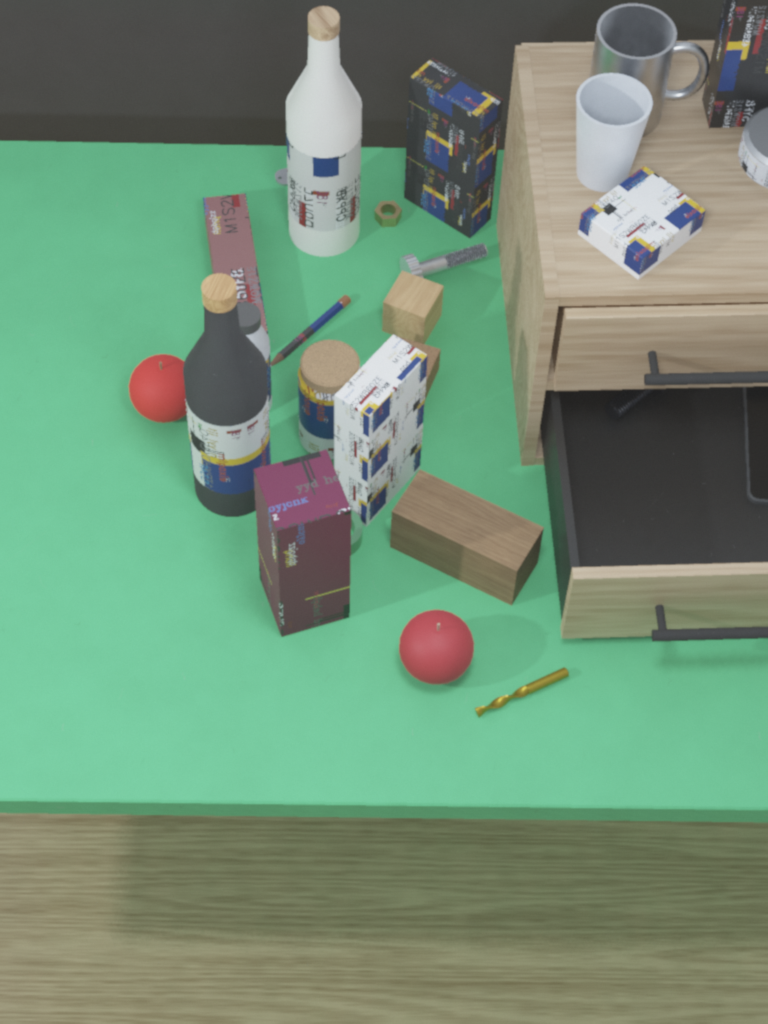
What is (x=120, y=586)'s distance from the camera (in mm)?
1860

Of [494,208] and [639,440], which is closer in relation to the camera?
[639,440]

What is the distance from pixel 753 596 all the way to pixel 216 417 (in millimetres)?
513

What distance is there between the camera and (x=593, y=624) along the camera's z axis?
1804mm

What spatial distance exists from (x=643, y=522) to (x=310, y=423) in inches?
13.25

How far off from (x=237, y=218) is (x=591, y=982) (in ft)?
3.534

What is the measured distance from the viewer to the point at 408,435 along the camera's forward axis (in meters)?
1.864

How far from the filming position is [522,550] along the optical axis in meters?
1.819

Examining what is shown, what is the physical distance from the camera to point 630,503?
190.7cm

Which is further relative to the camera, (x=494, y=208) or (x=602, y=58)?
(x=494, y=208)

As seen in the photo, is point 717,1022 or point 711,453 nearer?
point 711,453

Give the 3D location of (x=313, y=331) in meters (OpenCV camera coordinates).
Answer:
(-0.073, -0.187, 2.027)

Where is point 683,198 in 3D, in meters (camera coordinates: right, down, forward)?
(0.269, -0.282, 1.761)

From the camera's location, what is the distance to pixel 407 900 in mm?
2533

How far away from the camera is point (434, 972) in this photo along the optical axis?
248.0cm

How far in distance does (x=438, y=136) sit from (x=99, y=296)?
39.1 centimetres

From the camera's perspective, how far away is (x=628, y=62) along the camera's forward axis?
1.760m
